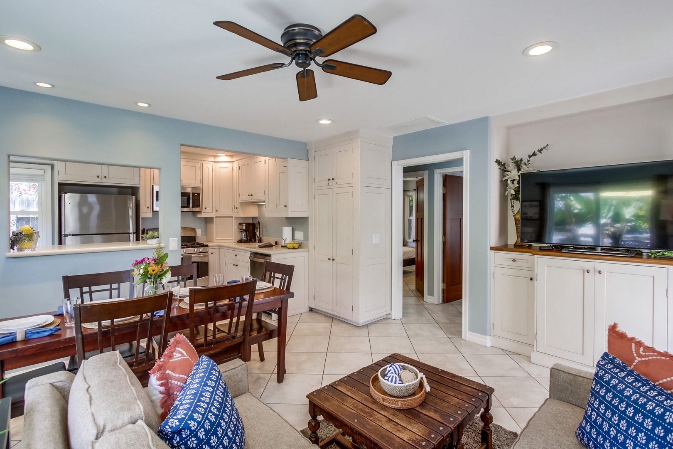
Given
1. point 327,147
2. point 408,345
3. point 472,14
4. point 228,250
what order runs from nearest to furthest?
point 472,14 < point 408,345 < point 327,147 < point 228,250

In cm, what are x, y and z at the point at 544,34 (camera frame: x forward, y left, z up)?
(186, -118, 108)

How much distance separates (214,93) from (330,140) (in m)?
1.85

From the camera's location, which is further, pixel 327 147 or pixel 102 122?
pixel 327 147

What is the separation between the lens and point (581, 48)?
2.03 m

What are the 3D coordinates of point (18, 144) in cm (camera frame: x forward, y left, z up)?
(268, 260, 66)

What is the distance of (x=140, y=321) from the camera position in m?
1.83

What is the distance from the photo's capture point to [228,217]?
5828mm

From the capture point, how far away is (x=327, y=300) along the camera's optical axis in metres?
4.45

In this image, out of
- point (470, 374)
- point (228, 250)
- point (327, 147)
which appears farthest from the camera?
point (228, 250)

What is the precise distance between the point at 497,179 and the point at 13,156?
4420mm

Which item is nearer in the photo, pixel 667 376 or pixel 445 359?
pixel 667 376

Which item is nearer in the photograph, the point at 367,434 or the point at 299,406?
the point at 367,434

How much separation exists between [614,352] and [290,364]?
2.44 m

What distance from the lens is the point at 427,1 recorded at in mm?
1582

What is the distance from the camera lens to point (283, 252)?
4.34 meters

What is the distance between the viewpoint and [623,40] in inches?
76.2

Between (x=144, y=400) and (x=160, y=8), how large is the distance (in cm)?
175

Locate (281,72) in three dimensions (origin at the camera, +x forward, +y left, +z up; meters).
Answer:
(2.33, 0.39, 1.08)

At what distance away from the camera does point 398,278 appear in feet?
14.4

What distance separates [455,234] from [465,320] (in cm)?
185

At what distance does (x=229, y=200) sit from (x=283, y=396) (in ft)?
12.9

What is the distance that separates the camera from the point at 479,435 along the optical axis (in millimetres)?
2037
